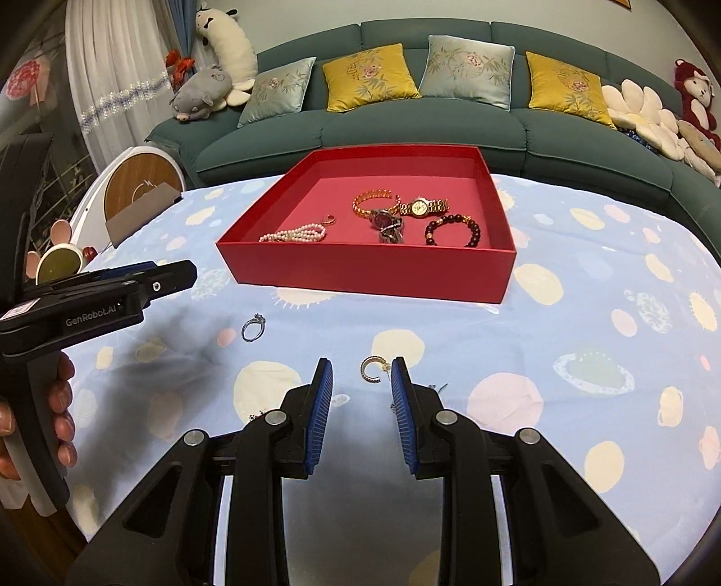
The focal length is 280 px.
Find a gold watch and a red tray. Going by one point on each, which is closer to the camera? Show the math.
Gold watch: at (419, 208), depth ≈ 28.4 cm
Red tray: at (349, 261), depth ≈ 19.6 cm
Compare the depths: 19.6 < 28.4
Answer: red tray
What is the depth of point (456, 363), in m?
0.16
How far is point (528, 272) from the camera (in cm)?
20.7
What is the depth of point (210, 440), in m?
0.06
